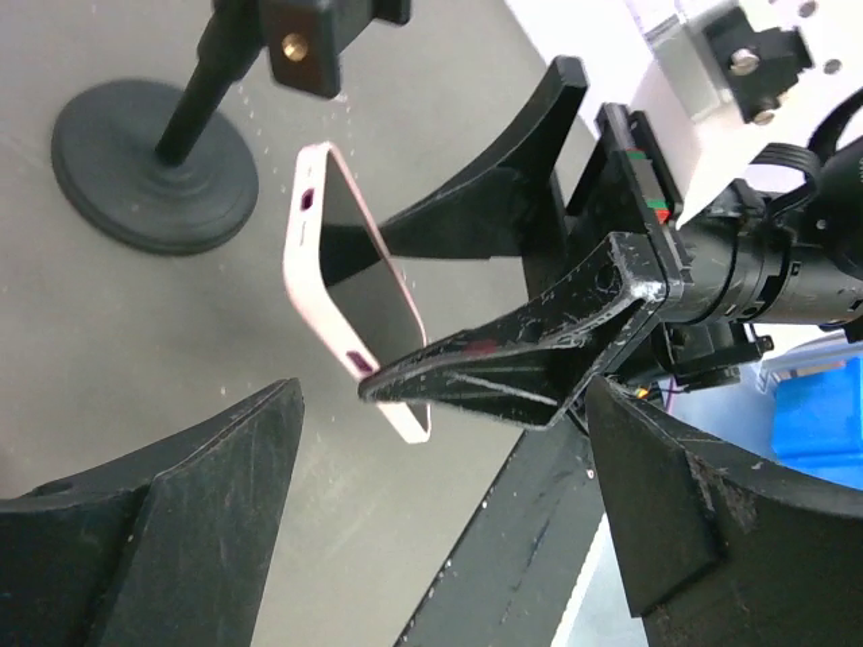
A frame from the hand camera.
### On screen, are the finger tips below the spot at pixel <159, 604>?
No.

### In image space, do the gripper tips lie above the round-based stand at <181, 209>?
No.

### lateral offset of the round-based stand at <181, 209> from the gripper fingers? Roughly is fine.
0.15 metres left.

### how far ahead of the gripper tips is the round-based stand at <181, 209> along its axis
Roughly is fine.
0.17 metres.

